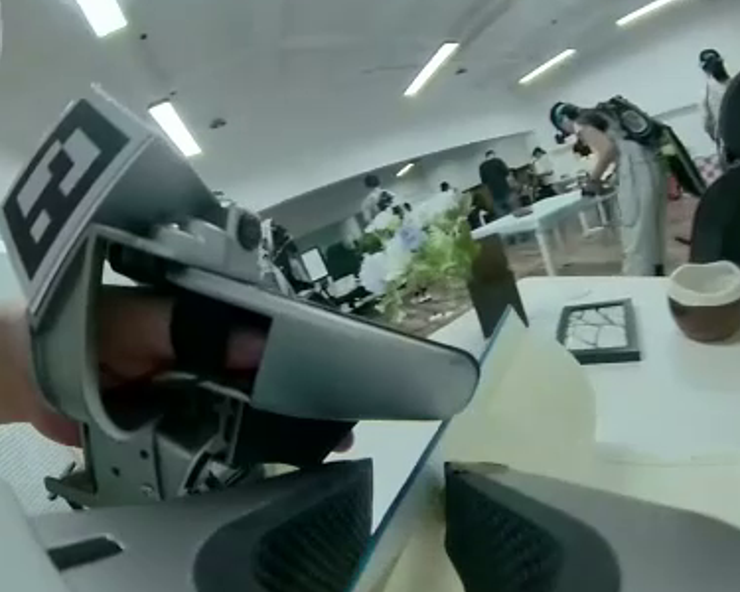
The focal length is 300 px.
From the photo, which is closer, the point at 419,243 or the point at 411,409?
the point at 411,409

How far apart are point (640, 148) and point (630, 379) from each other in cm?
172.8

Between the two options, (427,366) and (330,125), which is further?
(330,125)

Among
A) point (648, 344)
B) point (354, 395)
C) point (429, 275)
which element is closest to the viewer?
point (354, 395)

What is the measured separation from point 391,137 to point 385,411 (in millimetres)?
5241

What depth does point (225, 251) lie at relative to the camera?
117mm

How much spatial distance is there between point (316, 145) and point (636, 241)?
4.360m

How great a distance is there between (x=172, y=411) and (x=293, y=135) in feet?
16.261

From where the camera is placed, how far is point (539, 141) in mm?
5034

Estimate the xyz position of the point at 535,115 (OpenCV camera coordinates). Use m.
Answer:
(3.201, -3.679, 4.864)

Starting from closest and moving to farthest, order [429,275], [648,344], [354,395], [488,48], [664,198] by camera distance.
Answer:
[354,395] → [648,344] → [429,275] → [664,198] → [488,48]

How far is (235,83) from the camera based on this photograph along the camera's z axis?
332.0 cm

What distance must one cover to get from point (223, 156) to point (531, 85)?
18.768 ft

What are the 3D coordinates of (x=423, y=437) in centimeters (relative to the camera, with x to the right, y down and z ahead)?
(5.9, 16.3, 31.5)

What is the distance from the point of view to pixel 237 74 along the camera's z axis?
124.63 inches

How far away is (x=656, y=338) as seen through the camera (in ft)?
0.851

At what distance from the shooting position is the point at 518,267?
3.567m

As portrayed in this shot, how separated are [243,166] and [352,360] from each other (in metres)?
4.940

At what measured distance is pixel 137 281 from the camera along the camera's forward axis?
80 millimetres

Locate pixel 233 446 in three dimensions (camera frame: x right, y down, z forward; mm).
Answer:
(-54, 57, 103)

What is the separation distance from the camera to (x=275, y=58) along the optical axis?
3155 mm

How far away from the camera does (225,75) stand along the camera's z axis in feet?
10.155

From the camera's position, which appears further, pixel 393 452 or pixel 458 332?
pixel 458 332
